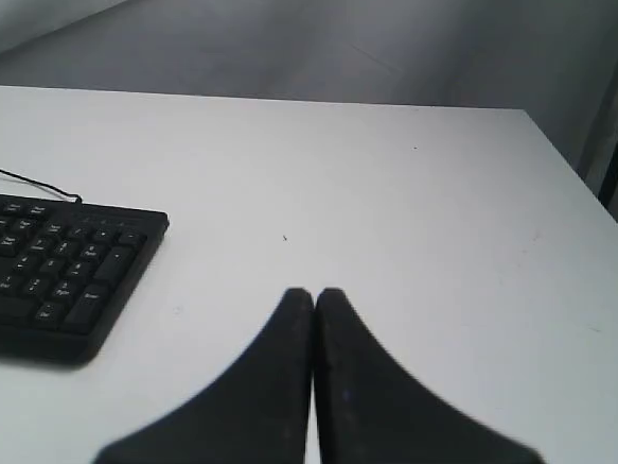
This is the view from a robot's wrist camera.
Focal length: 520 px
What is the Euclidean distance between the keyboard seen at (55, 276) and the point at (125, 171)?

It's about 170 millimetres.

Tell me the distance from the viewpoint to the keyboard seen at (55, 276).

About 345 millimetres from the camera.

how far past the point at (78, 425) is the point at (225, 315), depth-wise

Close to 68 millimetres.

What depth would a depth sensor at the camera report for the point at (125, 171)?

Looks like 491 millimetres.

